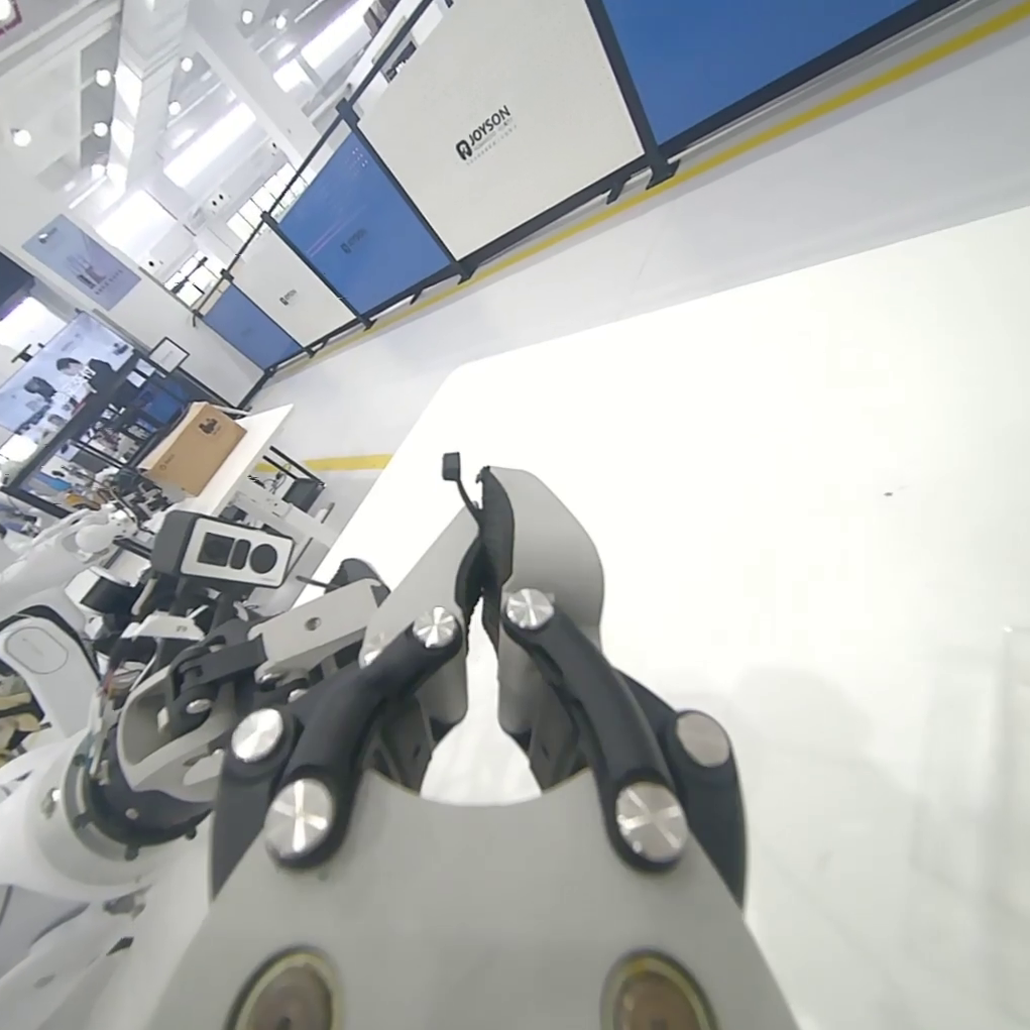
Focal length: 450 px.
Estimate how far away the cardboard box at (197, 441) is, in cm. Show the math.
Actual size ≈ 30.8 cm
Opposite edges: (163, 487), (221, 411)
Size in pixels = √((221 − 163)² + (487 − 411)²) = 96 px
Distance = focal length × actual size / size in pixels = 450 × 30.8 / 96 = 144.4 cm
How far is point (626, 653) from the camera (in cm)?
28.9
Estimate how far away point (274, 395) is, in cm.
473.1
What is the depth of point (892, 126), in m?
1.431
